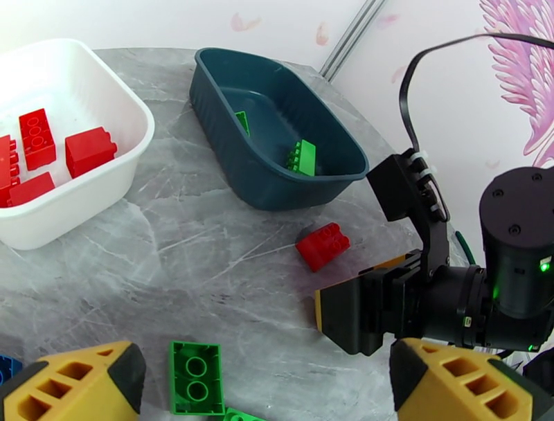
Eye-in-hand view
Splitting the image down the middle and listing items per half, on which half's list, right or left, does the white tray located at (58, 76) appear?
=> left
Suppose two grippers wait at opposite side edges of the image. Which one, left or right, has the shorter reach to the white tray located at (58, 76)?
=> left
